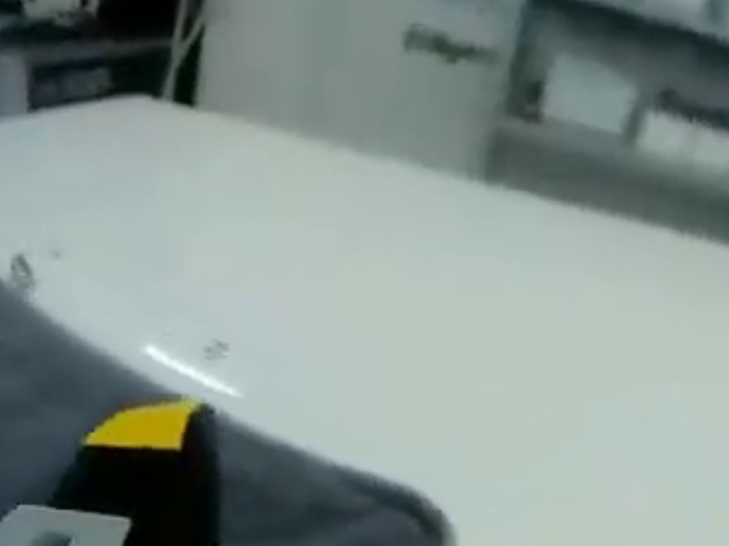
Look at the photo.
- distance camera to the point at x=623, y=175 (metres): 2.14
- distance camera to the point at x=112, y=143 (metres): 0.71
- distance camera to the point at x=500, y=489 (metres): 0.27
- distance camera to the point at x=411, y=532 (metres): 0.24
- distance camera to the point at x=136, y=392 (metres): 0.29
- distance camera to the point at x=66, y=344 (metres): 0.32
